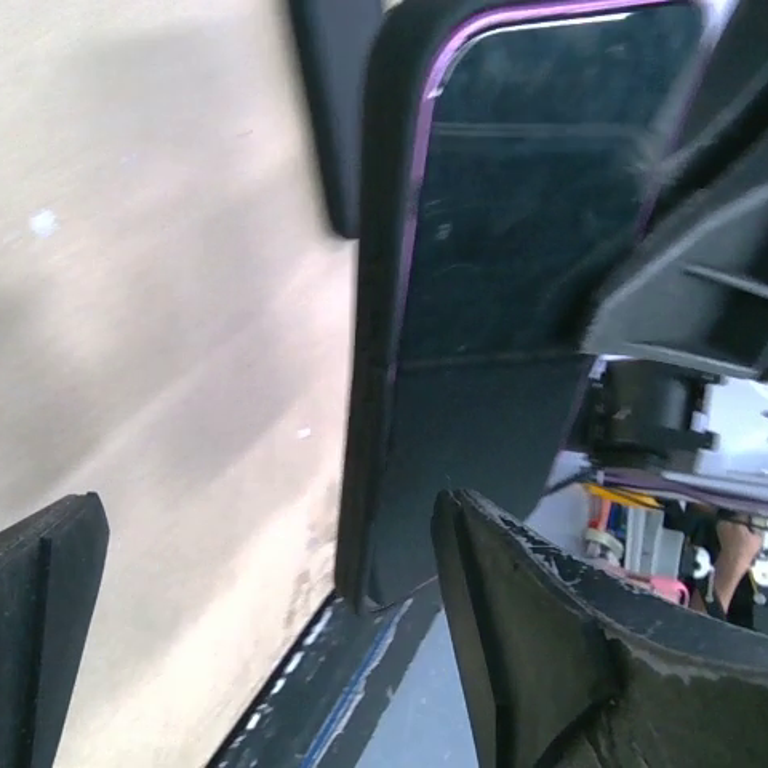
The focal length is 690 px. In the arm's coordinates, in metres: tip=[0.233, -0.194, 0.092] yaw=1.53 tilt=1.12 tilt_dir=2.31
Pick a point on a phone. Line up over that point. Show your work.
Phone: at (525, 95)
Where the gripper would land: (22, 451)
Gap right in the image ≈ 0.002 m
Gap up in the image ≈ 0.078 m
Image right, in the arm's axes = (cos(yaw), sin(yaw)) = (cos(1.53), sin(1.53)) = (0.041, 0.999)
Image up, in the arm's axes = (-sin(yaw), cos(yaw)) = (-0.999, 0.041)
Move = gap right * image right + gap up * image up = 0.002 * (0.041, 0.999) + 0.078 * (-0.999, 0.041) = (-0.078, 0.005) m
Target = tip + move = (0.233, -0.194) + (-0.078, 0.005) = (0.155, -0.189) m
Distance to move = sqrt((-0.078)^2 + 0.005^2) = 0.078 m
Lined up already (within 0.02 m)? 0.078 >= 0.02, so no
